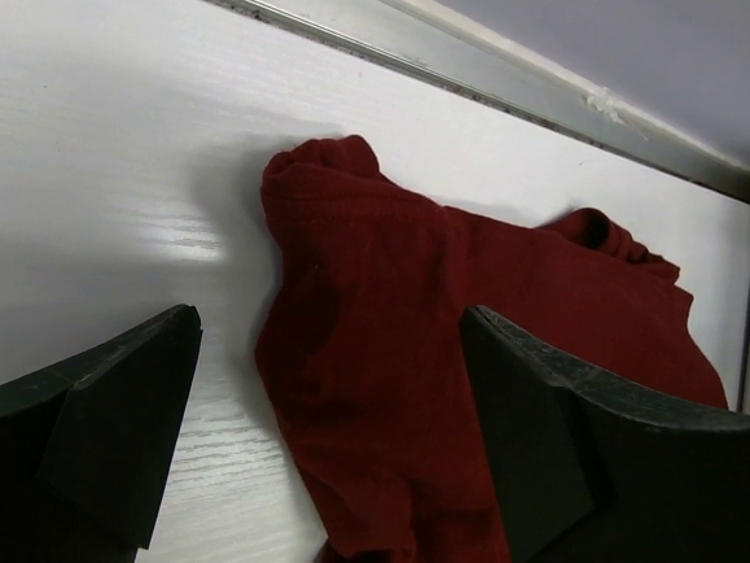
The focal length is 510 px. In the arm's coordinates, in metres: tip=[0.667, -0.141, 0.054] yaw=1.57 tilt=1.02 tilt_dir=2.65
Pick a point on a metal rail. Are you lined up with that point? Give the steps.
Metal rail: pixel (450, 64)
Spot straight below the gripper: (302, 308)
Error right in the picture ≈ 0.093 m
Error up in the picture ≈ 0.101 m
Picture right, in the arm's axes = (cos(yaw), sin(yaw)) = (cos(1.57), sin(1.57)) = (0.001, 1.000)
Picture up, in the arm's axes = (-sin(yaw), cos(yaw)) = (-1.000, 0.001)
Move = error right × picture right + error up × picture up = 0.093 × (0.001, 1.000) + 0.101 × (-1.000, 0.001) = (-0.101, 0.093) m
Target = tip + move = (0.667, -0.141) + (-0.101, 0.093) = (0.566, -0.048) m
Length of the move = √((-0.101)² + 0.093²) = 0.137 m
Lined up (within 0.02 m)? 0.137 ≥ 0.02, so no
